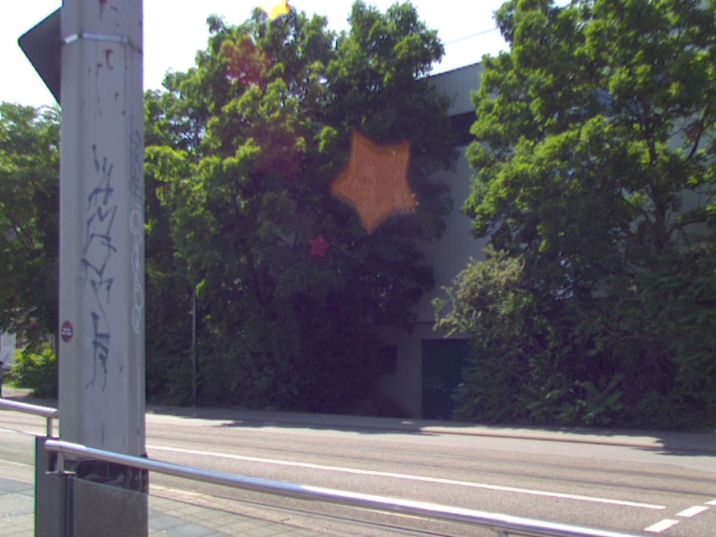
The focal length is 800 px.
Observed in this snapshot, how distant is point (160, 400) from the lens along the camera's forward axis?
89.6 ft

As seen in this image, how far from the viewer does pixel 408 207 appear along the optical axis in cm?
2831

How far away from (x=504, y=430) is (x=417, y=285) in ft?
34.4

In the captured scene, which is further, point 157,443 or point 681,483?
point 157,443

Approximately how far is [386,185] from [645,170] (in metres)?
12.6

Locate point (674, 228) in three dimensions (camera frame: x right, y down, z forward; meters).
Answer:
(7.21, -0.85, 18.40)

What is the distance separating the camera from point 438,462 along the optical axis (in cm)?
1023

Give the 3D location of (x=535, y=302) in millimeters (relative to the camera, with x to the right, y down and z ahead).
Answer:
(3864, 739, 17412)

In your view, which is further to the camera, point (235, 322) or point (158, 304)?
point (158, 304)

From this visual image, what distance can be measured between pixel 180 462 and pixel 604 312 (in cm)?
1054

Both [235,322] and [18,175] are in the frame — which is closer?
[235,322]

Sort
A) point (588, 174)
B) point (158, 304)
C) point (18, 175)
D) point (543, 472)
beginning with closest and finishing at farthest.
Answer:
point (543, 472), point (588, 174), point (158, 304), point (18, 175)

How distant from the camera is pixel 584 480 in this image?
28.1 ft

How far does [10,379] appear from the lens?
42.8 meters

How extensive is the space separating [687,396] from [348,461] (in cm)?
1157

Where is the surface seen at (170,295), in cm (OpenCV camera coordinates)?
(-642, 91, 2738)

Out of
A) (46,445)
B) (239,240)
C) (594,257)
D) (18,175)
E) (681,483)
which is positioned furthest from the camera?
(18,175)

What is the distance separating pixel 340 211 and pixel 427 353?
6.94 m

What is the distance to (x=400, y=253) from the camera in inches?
1015

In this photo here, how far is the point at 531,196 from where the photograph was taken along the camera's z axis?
1669cm

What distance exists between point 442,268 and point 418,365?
11.2ft

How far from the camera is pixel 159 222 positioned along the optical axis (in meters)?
27.4

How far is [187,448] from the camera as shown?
1200cm
